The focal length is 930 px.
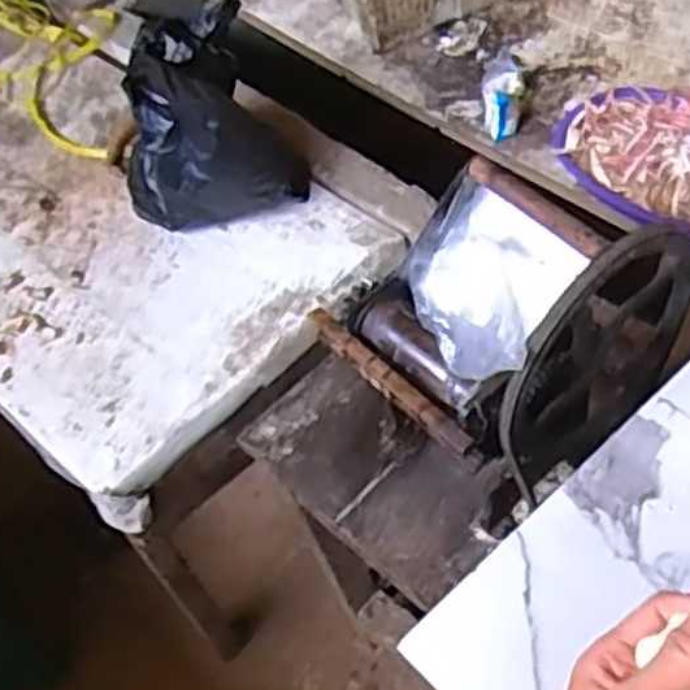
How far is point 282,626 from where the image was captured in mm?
1599

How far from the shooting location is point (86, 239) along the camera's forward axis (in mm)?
1455

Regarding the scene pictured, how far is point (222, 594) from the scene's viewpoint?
5.362 ft

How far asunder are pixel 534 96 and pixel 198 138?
509 millimetres

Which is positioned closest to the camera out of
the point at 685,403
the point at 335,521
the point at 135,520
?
the point at 685,403

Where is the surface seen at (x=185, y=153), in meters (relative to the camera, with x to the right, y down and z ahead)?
(-0.218, -0.264, 1.321)

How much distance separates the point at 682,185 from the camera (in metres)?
1.13

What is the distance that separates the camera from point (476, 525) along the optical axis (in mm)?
1014

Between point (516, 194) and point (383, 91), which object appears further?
point (383, 91)

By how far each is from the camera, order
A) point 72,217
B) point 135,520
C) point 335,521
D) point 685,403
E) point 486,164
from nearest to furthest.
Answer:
point 685,403, point 486,164, point 335,521, point 135,520, point 72,217

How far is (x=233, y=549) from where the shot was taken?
5.559 ft

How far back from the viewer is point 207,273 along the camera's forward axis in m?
1.37

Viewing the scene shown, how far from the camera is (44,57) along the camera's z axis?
1.77 m

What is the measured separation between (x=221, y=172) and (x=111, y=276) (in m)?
0.23

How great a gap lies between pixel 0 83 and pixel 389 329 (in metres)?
1.14

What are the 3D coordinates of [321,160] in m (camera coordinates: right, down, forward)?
(-0.033, -0.284, 1.451)

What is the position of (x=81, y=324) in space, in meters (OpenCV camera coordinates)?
(-0.368, -0.028, 1.347)

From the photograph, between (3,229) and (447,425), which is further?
(3,229)

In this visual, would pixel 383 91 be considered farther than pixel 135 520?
Yes

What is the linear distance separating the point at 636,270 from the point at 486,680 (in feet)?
1.31

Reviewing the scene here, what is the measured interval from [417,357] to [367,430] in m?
0.23

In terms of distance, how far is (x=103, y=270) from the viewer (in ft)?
4.61

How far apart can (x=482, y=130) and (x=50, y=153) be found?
72.2cm
